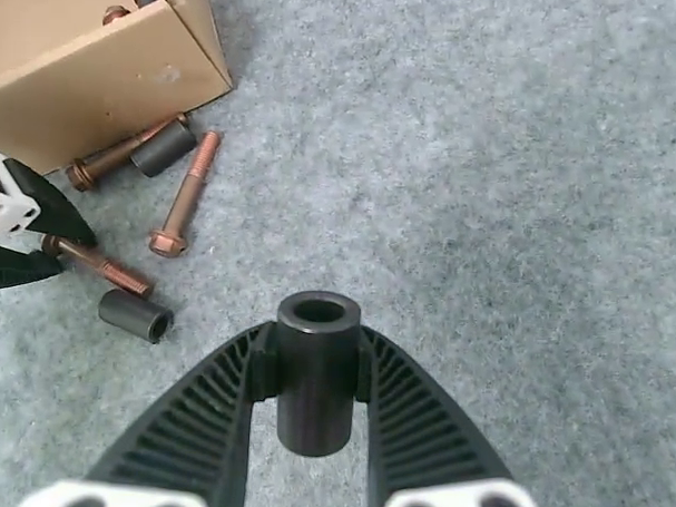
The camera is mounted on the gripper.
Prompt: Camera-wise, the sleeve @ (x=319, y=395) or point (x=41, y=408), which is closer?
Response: The sleeve @ (x=319, y=395), it seems.

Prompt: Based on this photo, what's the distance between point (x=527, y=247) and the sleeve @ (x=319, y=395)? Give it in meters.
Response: Estimated: 0.144 meters.

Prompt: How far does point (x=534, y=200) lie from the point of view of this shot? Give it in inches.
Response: 9.2 inches or so.

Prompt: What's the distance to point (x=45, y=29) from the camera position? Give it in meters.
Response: 0.364 meters, roughly.

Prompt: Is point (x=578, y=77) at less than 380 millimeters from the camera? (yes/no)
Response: yes

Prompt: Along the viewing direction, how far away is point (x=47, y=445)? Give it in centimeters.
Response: I'd estimate 25.3 centimeters.

